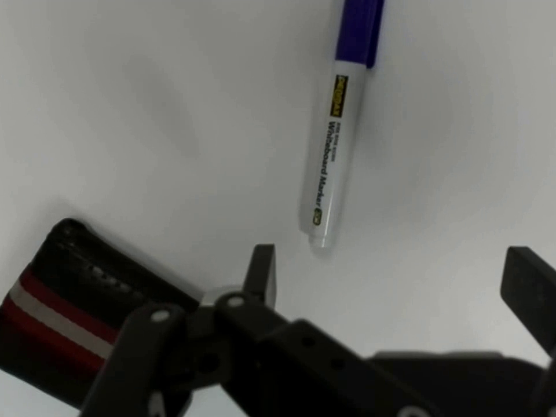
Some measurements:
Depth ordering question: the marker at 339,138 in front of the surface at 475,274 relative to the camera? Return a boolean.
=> True
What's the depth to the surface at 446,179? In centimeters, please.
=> 22.5 cm.
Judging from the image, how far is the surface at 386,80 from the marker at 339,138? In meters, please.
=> 0.039 m.
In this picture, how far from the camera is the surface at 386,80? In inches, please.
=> 8.3 in.
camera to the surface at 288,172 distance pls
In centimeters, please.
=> 22.7 cm.
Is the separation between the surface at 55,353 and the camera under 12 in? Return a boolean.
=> True
